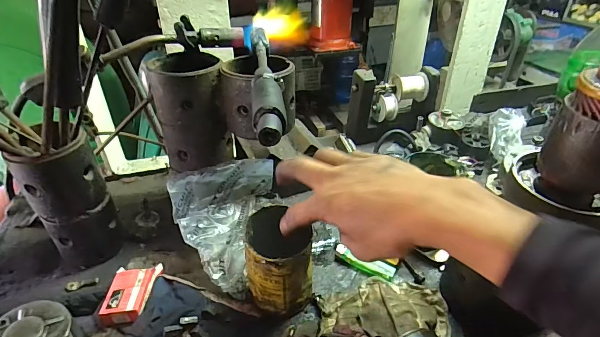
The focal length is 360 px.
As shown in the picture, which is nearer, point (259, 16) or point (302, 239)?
point (302, 239)

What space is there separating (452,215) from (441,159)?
11.18 inches

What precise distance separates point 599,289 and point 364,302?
24.3cm

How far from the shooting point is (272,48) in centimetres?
52.0

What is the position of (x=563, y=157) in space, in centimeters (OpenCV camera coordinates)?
(19.1, -0.8, 26.0)

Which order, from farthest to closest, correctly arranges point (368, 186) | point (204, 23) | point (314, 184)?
point (204, 23) → point (314, 184) → point (368, 186)

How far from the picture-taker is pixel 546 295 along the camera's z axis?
211mm

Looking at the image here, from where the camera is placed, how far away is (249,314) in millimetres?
416

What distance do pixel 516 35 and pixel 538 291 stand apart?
3.386ft

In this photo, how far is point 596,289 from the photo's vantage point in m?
0.195

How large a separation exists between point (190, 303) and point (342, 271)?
19.1 cm

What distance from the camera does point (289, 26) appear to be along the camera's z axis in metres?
0.526

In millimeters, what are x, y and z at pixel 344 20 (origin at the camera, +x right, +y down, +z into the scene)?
(110, -368, 891)

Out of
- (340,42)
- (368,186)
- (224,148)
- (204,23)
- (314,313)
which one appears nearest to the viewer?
(368,186)

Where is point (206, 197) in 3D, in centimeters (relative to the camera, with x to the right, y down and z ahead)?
(-12.8, 4.0, 48.9)

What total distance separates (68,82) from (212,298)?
274 mm

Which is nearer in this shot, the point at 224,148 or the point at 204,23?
the point at 224,148

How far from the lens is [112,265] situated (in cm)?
46.9

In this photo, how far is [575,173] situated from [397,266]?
245mm

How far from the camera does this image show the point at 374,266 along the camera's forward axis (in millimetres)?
456

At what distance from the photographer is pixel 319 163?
1.071 feet

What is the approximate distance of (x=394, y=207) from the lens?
0.848ft

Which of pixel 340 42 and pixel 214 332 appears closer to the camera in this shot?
pixel 214 332
